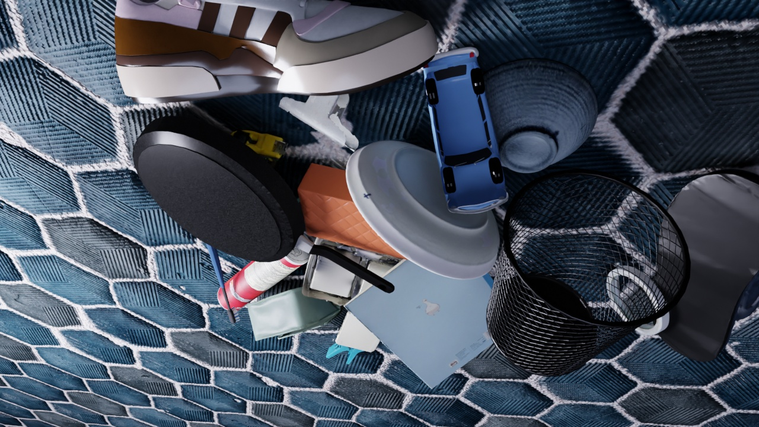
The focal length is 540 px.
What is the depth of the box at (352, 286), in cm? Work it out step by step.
Opposite edges: (360, 257), (337, 344)
Real span across the view ≈ 12.7 cm
Span in pixels = √((360 − 337)² + (344 − 257)²) = 90 px
Depth = focal length × real span / span in pixels = 540 × 12.7 / 90 = 76.2 cm
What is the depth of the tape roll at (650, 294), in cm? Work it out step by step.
Opposite edges: (616, 266), (660, 332)
Real span across the view ≈ 10.1 cm
Span in pixels = √((660 − 616)² + (332 − 266)²) = 79 px
Depth = focal length × real span / span in pixels = 540 × 10.1 / 79 = 69.0 cm
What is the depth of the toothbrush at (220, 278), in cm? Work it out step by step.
Opposite edges: (208, 244), (235, 322)
Real span across the view ≈ 12.5 cm
Span in pixels = √((235 − 208)² + (322 − 244)²) = 83 px
Depth = focal length × real span / span in pixels = 540 × 12.5 / 83 = 81.3 cm
